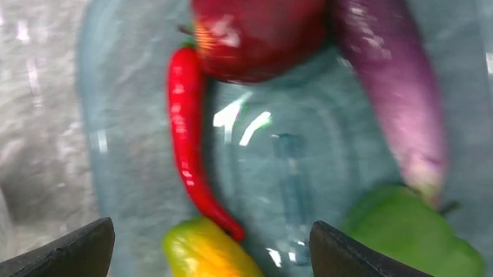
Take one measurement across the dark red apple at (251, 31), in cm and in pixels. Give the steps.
Actual size ~ 8.6 cm
Edges: (193, 31), (327, 31)
Apparent size = 327 - 193 = 134 px
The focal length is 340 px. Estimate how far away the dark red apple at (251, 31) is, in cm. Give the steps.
Distance from the camera = focal length * actual size / apparent size = 340 * 8.6 / 134 = 21.8 cm
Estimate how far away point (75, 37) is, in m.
0.330
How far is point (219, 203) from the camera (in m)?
0.299
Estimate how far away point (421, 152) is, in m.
0.207
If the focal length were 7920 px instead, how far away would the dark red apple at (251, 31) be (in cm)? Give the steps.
Distance from the camera = focal length * actual size / apparent size = 7920 * 8.6 / 134 = 508.3 cm
